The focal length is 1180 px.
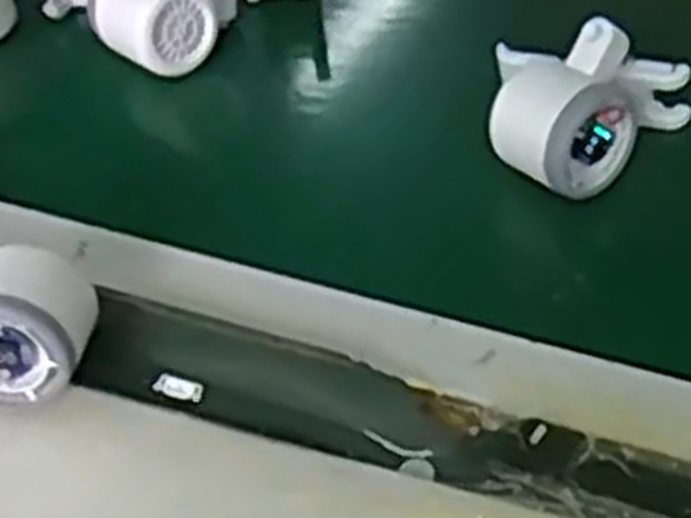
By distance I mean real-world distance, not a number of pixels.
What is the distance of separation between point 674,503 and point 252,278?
242 millimetres

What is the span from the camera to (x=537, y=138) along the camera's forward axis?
580mm

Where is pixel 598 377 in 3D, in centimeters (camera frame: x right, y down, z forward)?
(11.1, 5.2, 50.8)

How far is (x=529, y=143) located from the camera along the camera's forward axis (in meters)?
0.583

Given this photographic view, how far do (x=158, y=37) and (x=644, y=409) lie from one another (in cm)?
36.9

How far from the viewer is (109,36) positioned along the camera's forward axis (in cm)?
73.1

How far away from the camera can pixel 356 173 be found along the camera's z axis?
78.7cm

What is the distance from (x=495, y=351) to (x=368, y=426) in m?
0.070

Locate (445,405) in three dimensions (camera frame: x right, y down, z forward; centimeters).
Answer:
(4.3, 6.4, 51.2)

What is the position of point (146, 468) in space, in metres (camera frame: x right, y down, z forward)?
(-0.084, 0.090, 0.515)

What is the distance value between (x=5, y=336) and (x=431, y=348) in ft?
0.603

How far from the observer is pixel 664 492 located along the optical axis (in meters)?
0.464

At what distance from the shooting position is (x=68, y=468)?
1.714 feet

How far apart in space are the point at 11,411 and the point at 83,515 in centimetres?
7.1

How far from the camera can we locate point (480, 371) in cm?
52.7

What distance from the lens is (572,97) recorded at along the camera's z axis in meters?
0.576

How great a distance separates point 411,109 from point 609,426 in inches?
13.03

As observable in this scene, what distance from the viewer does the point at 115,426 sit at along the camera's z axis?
21.08 inches
